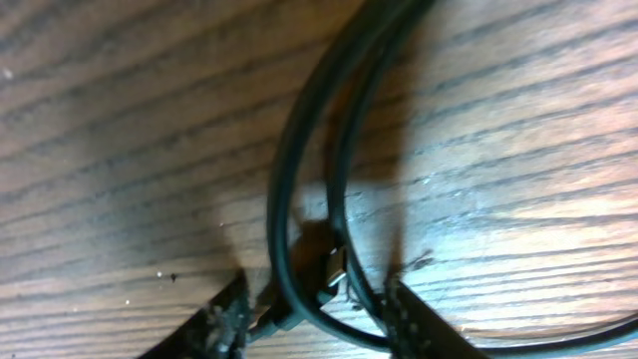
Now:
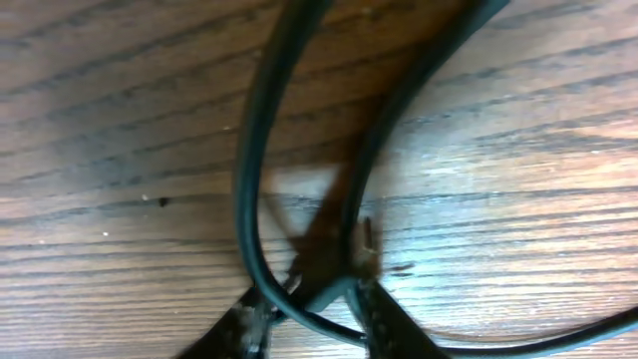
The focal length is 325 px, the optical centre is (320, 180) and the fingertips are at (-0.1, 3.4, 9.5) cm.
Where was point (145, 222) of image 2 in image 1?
[159, 292]
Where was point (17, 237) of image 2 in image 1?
[56, 307]
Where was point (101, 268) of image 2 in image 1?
[123, 329]
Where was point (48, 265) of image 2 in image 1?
[79, 328]
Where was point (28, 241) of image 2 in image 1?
[64, 310]
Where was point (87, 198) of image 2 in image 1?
[113, 276]
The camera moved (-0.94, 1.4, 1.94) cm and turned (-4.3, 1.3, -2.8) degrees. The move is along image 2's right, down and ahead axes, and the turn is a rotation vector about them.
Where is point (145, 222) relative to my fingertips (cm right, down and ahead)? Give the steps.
Same point in image 1: (159, 292)
Lens distortion: small
With the camera's turn undone = (159, 292) rotated by (4.3, -1.3, 2.8) degrees = (149, 258)
Shift in y = 258 - 222 = 36 px
Pixels from centre = 258 - 180 = 78 px
Depth = (focal length × move down - pixels from centre × move ahead) / shift = (325 × 1.4 - 78 × 1.94) / 36 = (455 - 151.32) / 36 = 303.68 / 36 = 8.4 cm
Right of the camera = (x - centre x) × depth / focal length = (145 - 320) × 8.4 / 325 = -4.5 cm
Down from the camera = (y - centre y) × depth / focal length = (222 - 180) × 8.4 / 325 = 1.1 cm
From the fingertips = (right, down, depth) - fingertips = (-4.5, 1.1, 8.4) - (-0.1, 3.4, 9.5) = (-4.4, -2.3, -1.1) cm
Would the fingertips close on that exact spot? no
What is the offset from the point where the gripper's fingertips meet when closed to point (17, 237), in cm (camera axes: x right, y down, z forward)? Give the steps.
Same point in image 1: (56, 307)
Lens distortion: small
With the camera's turn undone = (56, 307) rotated by (4.3, -1.3, 2.8) degrees = (45, 269)
Shift in y = 269 - 237 = 32 px
Pixels from centre = 269 - 180 = 89 px
Depth = (focal length × move down - pixels from centre × move ahead) / shift = (325 × 1.4 - 89 × 1.94) / 32 = (455 - 172.66) / 32 = 282.34 / 32 = 8.8 cm
Right of the camera = (x - centre x) × depth / focal length = (17 - 320) × 8.8 / 325 = -8.2 cm
Down from the camera = (y - centre y) × depth / focal length = (237 - 180) × 8.8 / 325 = 1.5 cm
From the fingertips = (right, down, depth) - fingertips = (-8.2, 1.5, 8.8) - (-0.1, 3.4, 9.5) = (-8.1, -1.9, -0.7) cm
Would the fingertips close on that exact spot? no
